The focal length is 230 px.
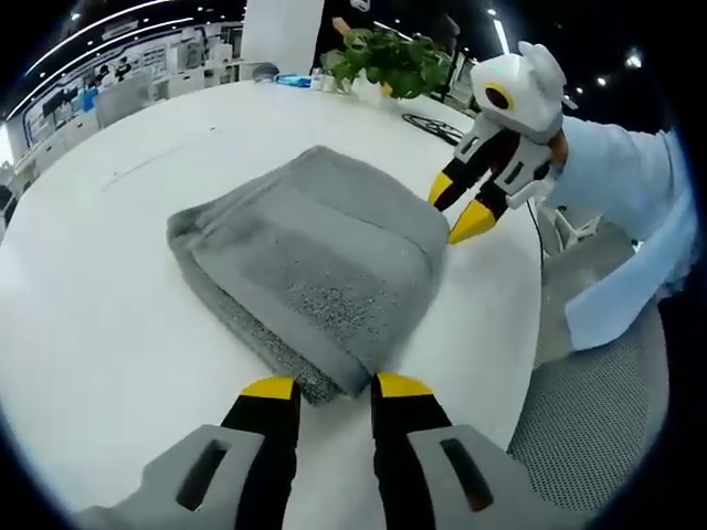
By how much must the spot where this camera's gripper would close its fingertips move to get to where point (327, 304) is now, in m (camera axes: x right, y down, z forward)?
(-0.008, -0.032, 0.001)

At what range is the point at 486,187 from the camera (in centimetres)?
16.9

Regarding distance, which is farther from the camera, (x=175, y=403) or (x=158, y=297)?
(x=158, y=297)

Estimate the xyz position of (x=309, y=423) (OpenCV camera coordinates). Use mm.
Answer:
(-22, 91, 117)

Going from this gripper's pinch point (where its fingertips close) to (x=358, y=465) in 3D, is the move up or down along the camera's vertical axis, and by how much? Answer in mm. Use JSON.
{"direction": "down", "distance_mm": 67}

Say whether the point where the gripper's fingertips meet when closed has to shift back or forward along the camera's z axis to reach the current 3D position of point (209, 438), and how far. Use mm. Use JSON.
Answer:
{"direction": "back", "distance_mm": 78}

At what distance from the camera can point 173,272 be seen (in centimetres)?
15.4

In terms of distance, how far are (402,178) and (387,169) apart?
0.088 feet

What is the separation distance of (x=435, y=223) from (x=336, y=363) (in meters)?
0.150

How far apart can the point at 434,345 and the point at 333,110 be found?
1.807 feet

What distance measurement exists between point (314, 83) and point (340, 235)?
2.592 ft

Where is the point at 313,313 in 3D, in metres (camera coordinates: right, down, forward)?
(-0.017, 0.023, 0.120)

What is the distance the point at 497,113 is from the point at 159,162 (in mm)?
430

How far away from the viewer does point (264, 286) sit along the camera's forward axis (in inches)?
4.99

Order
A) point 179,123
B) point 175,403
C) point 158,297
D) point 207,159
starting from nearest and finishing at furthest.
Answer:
point 175,403 → point 158,297 → point 207,159 → point 179,123

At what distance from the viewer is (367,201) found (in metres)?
0.195

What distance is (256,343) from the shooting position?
0.114m

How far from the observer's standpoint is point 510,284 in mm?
232

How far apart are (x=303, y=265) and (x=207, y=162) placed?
0.804 ft

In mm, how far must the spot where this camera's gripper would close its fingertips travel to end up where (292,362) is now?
30

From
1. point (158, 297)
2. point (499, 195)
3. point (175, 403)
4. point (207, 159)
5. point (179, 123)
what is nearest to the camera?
point (175, 403)

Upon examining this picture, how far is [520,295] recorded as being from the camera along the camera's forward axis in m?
0.225

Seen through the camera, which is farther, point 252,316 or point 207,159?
point 207,159

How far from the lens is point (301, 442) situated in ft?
0.355

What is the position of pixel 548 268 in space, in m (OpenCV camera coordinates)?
(0.335, -0.001, 0.283)

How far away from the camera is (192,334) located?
131mm
